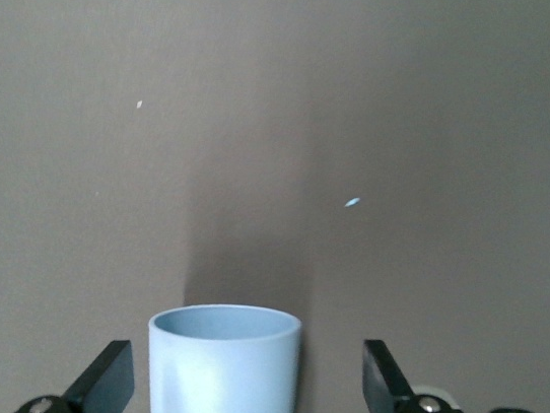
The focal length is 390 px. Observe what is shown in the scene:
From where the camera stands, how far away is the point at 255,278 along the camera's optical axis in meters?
0.25

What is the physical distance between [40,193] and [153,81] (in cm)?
10.4

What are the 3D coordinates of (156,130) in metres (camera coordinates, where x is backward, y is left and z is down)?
(-0.259, 0.079, -0.050)

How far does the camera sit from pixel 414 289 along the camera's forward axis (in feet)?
0.84

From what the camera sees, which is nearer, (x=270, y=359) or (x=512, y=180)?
(x=270, y=359)

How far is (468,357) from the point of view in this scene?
0.25 meters

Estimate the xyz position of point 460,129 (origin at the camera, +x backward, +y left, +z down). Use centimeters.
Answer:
(-27.9, -13.0, -5.4)

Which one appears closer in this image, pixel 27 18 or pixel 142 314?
pixel 142 314

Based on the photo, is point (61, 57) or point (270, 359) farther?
point (61, 57)

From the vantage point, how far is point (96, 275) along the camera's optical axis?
0.24 m

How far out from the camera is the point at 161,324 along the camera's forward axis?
0.20m

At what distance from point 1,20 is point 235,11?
0.16 metres

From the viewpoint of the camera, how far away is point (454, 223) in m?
0.27

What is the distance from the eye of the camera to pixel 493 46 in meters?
0.29

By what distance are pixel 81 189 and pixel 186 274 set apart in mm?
87

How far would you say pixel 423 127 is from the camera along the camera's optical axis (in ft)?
0.91

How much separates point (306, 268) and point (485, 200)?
0.436 feet

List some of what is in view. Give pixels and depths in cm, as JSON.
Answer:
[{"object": "cup", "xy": [224, 382], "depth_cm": 16.9}]
